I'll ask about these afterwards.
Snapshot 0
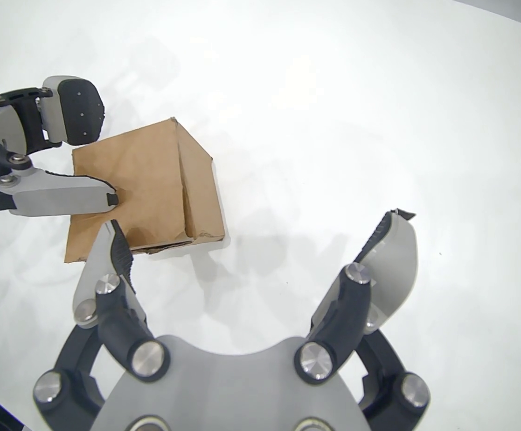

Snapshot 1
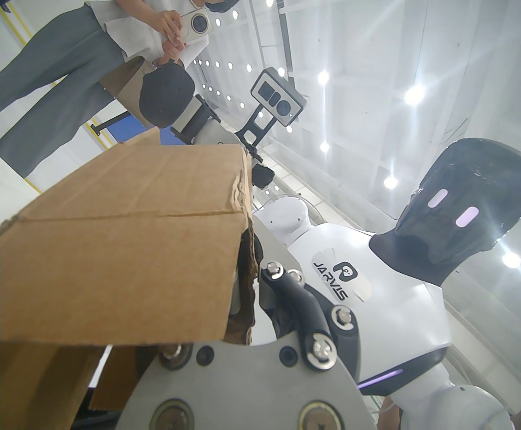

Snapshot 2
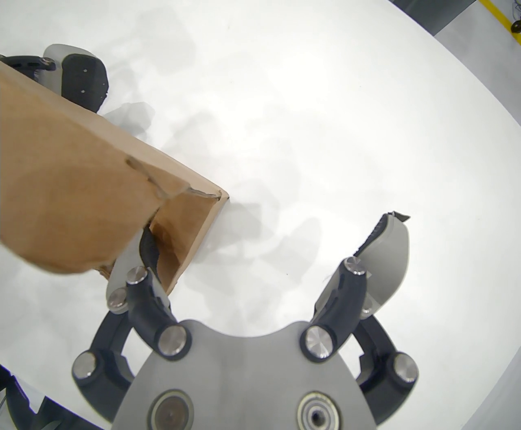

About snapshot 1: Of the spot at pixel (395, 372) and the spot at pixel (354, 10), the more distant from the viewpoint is the spot at pixel (354, 10).
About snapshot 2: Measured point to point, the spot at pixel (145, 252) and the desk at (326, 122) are 19.4 cm apart.
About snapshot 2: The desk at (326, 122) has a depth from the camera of 19.5 cm.
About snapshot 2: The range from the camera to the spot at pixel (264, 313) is 20.1 cm.
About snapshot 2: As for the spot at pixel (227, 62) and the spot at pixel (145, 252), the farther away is the spot at pixel (227, 62).
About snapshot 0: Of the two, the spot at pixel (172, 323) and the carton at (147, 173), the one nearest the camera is the carton at (147, 173).
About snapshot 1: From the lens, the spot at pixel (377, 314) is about 25.8 cm away.
